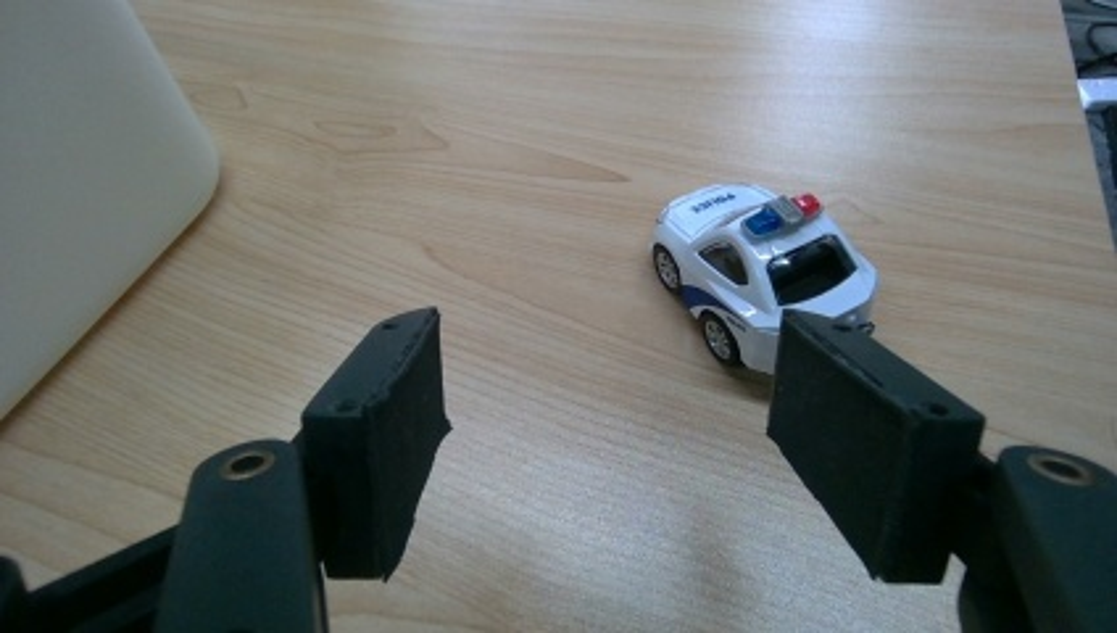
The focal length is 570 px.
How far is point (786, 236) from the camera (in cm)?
14.0
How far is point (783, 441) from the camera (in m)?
0.10
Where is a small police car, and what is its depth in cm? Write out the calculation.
Position in the image: (762, 270)
Edge pixels: (697, 319), (831, 222)
Size in pixels = sqrt((831 - 697)**2 + (319 - 222)**2) = 165 px
True size ~ 4.2 cm
Depth = focal length * true size / size in pixels = 570 * 4.2 / 165 = 14.5 cm
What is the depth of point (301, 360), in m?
0.17
